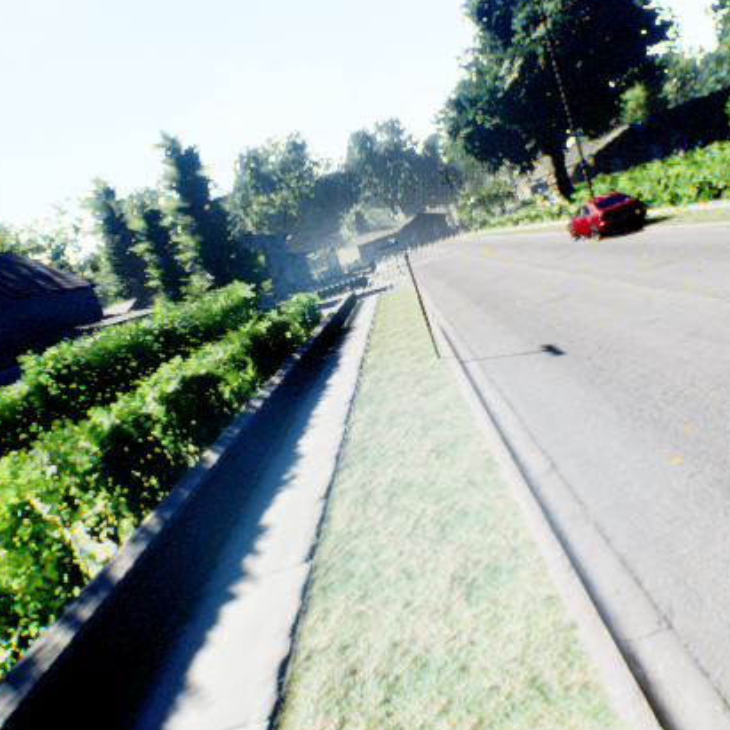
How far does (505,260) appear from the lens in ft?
92.3

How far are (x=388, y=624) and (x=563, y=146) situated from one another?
54300 millimetres

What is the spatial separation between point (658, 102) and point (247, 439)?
86722 mm

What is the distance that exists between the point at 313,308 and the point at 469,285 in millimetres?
6458

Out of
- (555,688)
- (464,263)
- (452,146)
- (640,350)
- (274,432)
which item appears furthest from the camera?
(452,146)

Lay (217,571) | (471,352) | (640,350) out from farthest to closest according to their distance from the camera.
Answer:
(471,352) > (640,350) > (217,571)

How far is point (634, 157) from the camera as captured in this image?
220 feet

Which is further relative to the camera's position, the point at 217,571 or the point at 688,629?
the point at 217,571

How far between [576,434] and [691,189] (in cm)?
2177

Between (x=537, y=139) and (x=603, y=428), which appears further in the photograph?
(x=537, y=139)

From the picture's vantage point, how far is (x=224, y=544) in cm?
645

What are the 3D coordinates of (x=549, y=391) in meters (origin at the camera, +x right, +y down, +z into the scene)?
(2.58, 0.35, 7.92)

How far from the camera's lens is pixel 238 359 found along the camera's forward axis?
12567 mm

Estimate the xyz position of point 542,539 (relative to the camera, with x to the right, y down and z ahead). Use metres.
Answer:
(1.38, 1.33, 4.49)

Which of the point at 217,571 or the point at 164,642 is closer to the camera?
the point at 164,642

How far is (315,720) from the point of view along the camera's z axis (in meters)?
3.55

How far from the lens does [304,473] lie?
7.78 metres

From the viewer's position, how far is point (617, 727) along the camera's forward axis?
2.84 meters

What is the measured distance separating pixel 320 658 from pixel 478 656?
3.73ft

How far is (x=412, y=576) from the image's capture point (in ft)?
15.1

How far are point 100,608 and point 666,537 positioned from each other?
13.9 feet

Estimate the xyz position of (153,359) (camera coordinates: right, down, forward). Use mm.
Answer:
(-6162, -212, 16707)

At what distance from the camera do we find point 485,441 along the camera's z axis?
6.71 m
